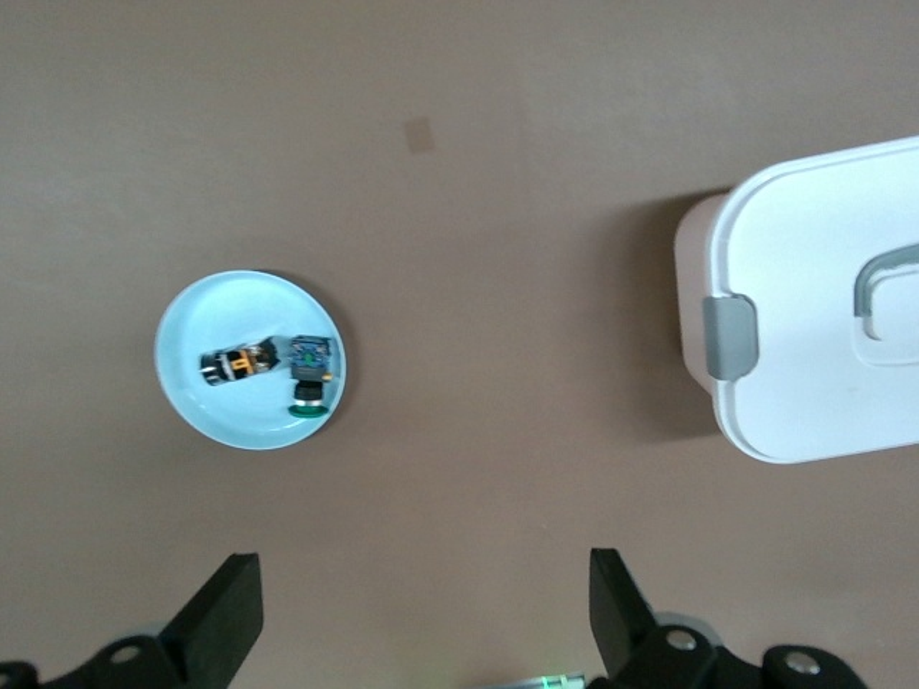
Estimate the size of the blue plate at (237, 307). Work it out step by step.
Real size ~ 18.7 cm
Edge pixels: (155, 360), (345, 360)
Size in the image = 345 - 155 = 190 px
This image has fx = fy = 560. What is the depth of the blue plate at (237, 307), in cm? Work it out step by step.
Distance = focal length * real size / size in the image = 560 * 18.7 / 190 = 55.1 cm
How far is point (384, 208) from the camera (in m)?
0.54
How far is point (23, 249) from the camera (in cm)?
53.6
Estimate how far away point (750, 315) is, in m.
0.41
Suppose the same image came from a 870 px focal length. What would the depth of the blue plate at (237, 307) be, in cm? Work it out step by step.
Distance = focal length * real size / size in the image = 870 * 18.7 / 190 = 85.6 cm
